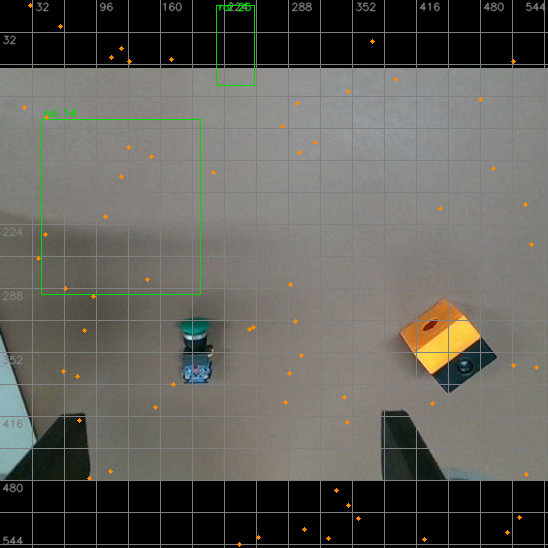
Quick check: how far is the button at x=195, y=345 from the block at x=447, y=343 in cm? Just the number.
30.4
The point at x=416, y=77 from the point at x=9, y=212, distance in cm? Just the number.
53.5
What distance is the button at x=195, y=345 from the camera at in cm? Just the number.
64.0
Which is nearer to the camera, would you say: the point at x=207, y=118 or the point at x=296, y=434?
point at x=207, y=118
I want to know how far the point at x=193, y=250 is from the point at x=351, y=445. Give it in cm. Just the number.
33.7
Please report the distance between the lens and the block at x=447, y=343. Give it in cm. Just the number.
58.0
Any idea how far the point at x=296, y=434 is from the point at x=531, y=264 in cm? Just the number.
37.6
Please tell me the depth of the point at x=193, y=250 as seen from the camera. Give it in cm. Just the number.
63.8
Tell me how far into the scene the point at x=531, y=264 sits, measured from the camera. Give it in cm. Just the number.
63.0
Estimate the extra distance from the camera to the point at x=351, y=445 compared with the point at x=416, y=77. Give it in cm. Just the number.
11.1
